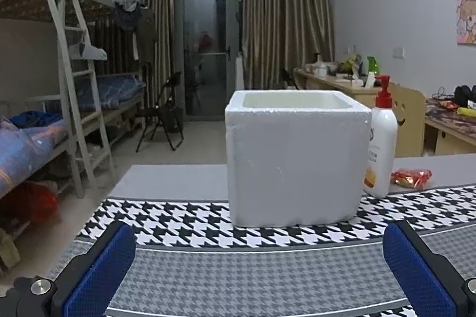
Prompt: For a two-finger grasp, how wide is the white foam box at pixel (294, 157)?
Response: 6.8in

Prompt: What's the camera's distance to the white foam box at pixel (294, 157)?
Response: 14.2in

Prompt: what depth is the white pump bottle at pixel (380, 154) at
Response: 17.6in

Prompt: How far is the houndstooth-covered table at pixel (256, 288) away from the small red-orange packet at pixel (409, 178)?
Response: 14.0in

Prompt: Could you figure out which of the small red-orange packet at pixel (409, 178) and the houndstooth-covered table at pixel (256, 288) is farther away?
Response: the small red-orange packet

